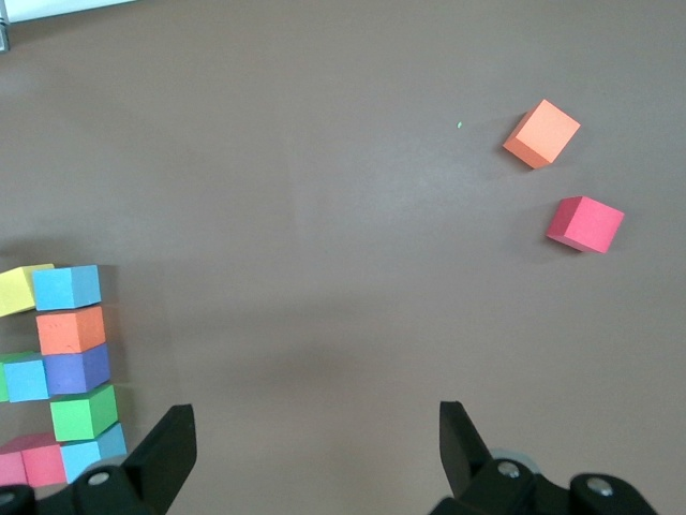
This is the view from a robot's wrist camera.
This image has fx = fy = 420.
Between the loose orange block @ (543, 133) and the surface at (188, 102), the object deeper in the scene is the surface at (188, 102).
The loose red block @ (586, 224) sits 56 cm from the camera.
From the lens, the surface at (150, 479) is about 12 cm away.
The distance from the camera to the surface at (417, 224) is 63 cm.
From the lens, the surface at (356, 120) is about 62 cm away.
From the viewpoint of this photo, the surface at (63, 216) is 66 cm away.
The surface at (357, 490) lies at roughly 66 cm from the camera.
